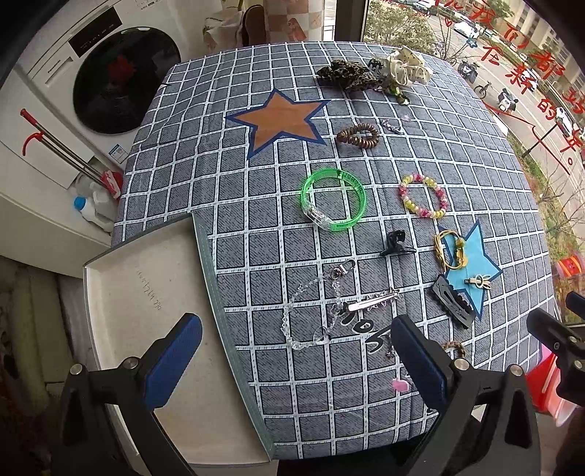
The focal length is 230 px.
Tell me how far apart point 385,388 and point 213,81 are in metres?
0.576

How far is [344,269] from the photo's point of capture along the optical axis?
9.52 inches

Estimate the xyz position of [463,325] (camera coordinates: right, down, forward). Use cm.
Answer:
(20.9, 9.3, 21.2)

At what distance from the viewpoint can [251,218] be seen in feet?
0.857

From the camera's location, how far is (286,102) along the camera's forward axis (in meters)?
0.308

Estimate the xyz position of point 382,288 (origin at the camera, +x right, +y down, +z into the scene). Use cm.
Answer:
(9.7, 4.3, 23.6)

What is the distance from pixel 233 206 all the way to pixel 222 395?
22.7cm

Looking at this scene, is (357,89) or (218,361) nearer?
(218,361)

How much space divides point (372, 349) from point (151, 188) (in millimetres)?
370

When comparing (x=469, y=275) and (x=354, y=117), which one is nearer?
(x=469, y=275)

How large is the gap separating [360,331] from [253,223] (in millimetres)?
172

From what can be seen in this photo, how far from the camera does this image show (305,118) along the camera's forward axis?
11.72 inches

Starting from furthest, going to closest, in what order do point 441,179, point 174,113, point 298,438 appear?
point 174,113, point 441,179, point 298,438

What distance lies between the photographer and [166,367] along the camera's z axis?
7.3 cm

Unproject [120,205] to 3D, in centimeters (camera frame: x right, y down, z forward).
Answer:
(-27.3, -7.0, 27.1)

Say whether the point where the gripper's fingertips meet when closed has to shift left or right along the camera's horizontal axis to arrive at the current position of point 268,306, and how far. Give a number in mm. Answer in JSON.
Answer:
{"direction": "left", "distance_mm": 28}

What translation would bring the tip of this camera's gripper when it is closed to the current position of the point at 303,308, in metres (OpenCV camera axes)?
(0.009, 0.027, 0.104)

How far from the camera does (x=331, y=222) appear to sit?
25.3 centimetres

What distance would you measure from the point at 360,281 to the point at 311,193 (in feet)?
0.388

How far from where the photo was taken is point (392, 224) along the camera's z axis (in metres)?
0.252

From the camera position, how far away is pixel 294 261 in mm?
246

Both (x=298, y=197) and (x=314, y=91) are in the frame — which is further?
(x=314, y=91)

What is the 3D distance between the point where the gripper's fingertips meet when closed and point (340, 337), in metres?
0.122

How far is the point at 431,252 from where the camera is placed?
242 millimetres

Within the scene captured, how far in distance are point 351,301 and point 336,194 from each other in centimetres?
12.7

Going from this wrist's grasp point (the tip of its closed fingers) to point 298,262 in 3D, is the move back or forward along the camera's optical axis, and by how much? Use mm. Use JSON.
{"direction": "forward", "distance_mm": 115}

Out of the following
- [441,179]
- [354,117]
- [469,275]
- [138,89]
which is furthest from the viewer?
[138,89]
